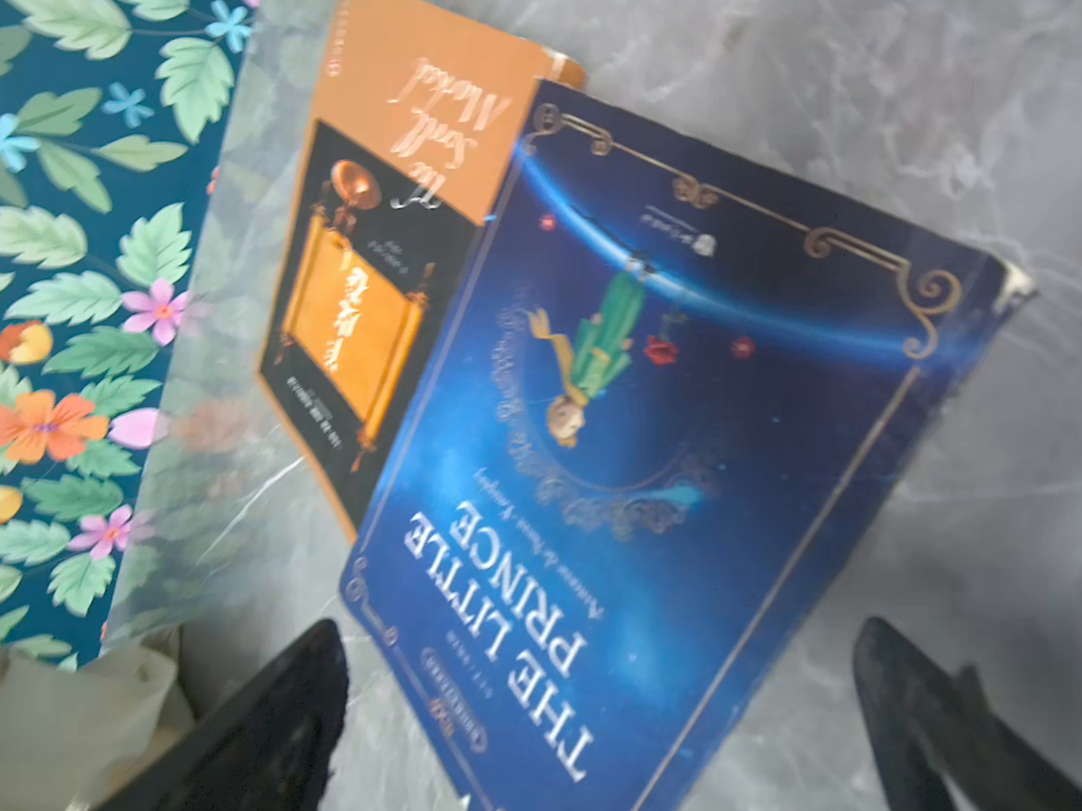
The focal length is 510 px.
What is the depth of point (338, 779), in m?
0.25
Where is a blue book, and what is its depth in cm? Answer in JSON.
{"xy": [711, 343], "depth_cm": 13.7}
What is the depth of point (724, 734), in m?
0.13
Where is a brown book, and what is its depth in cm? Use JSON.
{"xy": [428, 81], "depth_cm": 21.9}
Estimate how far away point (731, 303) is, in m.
0.13
